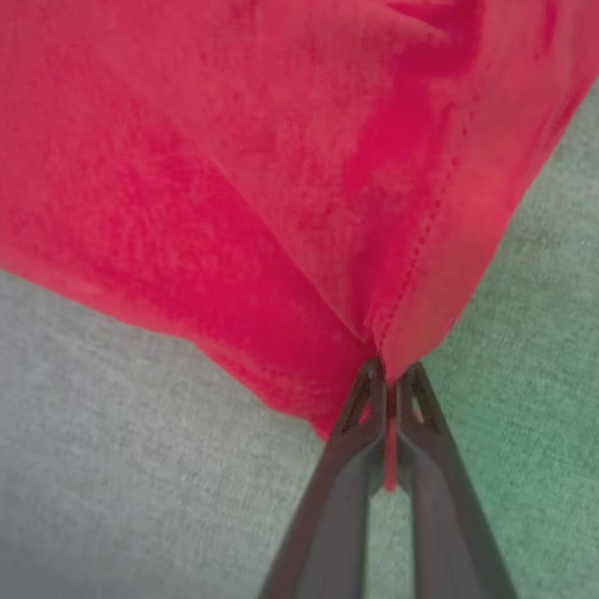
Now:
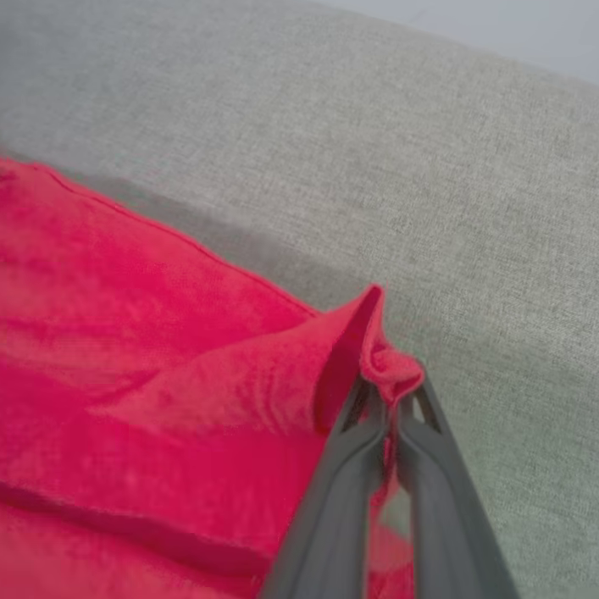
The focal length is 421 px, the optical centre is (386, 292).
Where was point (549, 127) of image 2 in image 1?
out of view
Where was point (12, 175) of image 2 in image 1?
out of view
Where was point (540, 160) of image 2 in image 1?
out of view
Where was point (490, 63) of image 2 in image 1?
out of view
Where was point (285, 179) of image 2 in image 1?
out of view
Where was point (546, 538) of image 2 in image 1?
out of view
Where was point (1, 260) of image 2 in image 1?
out of view
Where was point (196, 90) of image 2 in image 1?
out of view
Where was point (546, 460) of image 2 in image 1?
out of view
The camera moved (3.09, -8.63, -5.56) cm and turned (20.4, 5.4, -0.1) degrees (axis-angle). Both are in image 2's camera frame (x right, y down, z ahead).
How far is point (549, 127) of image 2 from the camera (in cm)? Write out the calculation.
Same point in image 1: out of view, so can't triangulate
Depth ≈ 22.9 cm
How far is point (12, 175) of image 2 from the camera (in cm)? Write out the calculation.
Same point in image 1: out of view, so can't triangulate
Depth ≈ 18.3 cm
